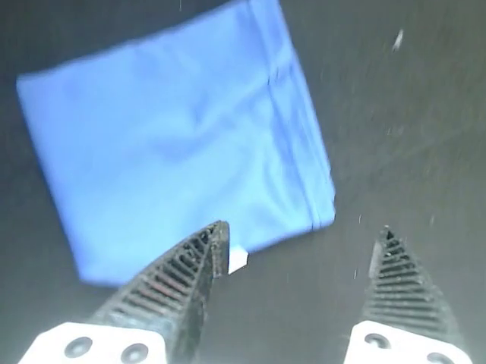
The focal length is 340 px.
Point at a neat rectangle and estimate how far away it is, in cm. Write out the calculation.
Location: (175, 145)
Opposite edges: (51, 193), (311, 102)
Span in the image = √((311 - 51)² + (193 - 102)²) = 275 px
Real span ≈ 19.6 cm
Depth = focal length · real span / span in the image = 340 · 19.6 / 275 = 24.2 cm
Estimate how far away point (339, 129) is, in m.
0.254
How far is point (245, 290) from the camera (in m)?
0.254
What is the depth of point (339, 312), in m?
0.258
